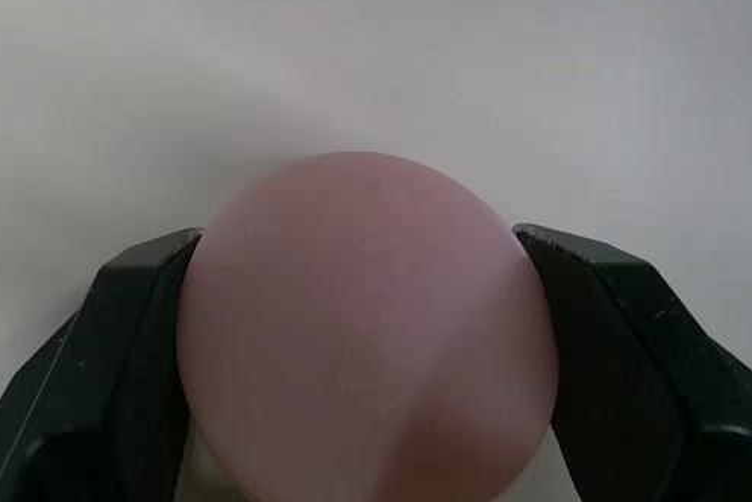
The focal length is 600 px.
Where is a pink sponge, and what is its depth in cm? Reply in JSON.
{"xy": [370, 360], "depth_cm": 7.0}
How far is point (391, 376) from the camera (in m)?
0.070
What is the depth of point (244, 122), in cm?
12.3
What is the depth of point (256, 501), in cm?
6.6
